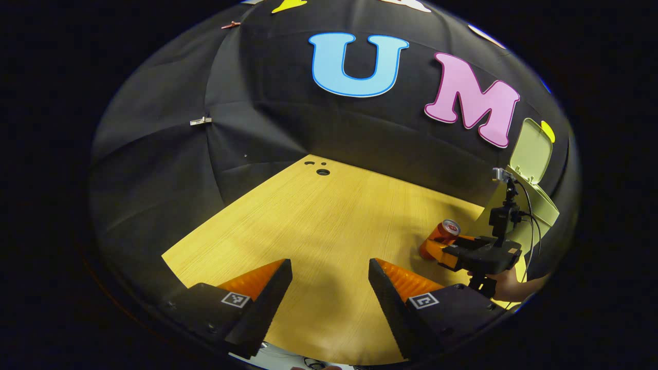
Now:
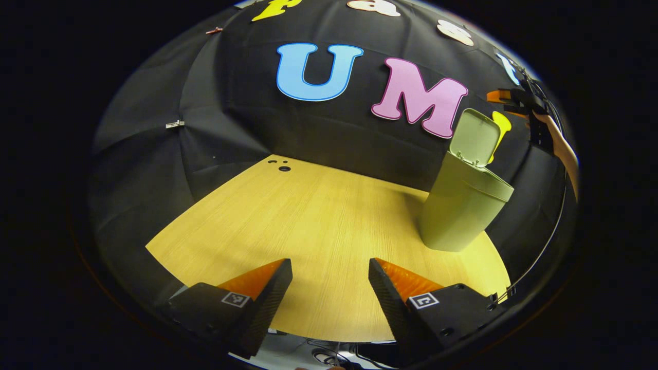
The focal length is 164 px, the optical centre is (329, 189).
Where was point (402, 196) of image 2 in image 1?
[450, 208]
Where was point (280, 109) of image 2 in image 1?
[319, 105]
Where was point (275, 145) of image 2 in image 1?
[313, 145]
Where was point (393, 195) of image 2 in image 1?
[441, 206]
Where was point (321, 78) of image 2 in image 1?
[364, 71]
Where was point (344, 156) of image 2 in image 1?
[391, 161]
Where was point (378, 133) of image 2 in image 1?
[431, 137]
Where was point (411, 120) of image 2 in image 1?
[467, 125]
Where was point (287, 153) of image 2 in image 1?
[326, 154]
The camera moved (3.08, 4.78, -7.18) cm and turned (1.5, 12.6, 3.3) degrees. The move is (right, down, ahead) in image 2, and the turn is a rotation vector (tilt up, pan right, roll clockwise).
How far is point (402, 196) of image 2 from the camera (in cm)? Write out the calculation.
Same point in image 1: (450, 208)
Lens distortion: too large to triangulate
Depth by eye ≈ 69.8 cm
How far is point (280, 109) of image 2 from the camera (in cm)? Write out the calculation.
Same point in image 1: (319, 105)
Lens distortion: too large to triangulate
Depth by eye ≈ 59.7 cm
